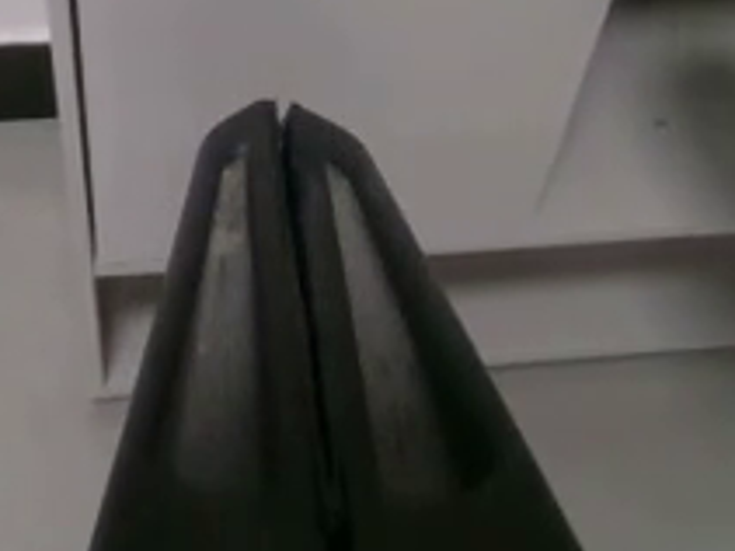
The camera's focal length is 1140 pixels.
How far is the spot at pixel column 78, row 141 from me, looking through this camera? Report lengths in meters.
0.488 m

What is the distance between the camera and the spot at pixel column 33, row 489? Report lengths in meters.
0.642 m

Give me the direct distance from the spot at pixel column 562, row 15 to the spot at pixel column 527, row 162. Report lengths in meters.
0.094 m

